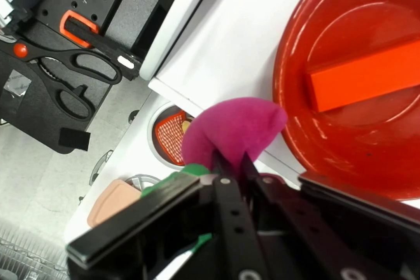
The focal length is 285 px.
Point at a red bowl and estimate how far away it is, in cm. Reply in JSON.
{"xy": [366, 163], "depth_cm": 20.0}
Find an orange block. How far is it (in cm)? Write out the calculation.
Location: (369, 74)
Edge pixels: (369, 55), (381, 95)
Size in pixels = √((381 − 369)² + (95 − 55)²) = 42 px
Real size ≈ 2.7 cm
Distance from the camera = focal length × real size ÷ size in pixels = 285 × 2.7 ÷ 42 = 18.3 cm
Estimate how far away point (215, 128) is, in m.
0.164
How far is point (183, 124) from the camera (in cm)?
63.4
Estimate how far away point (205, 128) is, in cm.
16.9
